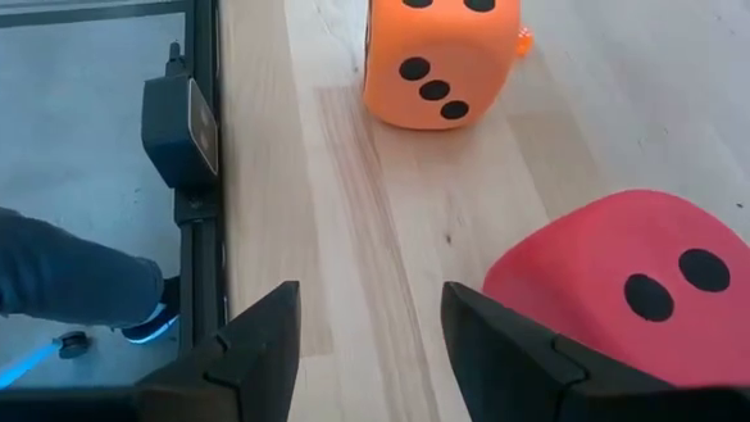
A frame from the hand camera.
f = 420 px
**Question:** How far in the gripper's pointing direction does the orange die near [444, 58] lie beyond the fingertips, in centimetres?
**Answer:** 14.4 cm.

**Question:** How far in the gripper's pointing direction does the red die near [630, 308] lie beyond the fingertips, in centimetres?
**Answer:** 3.2 cm.

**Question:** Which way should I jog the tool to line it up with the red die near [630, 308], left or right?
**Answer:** Right.

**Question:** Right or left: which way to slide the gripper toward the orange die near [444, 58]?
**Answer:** Right.

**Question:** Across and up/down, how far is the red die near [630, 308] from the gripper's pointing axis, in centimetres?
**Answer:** Right by 9.3 cm, then down by 2.3 cm.

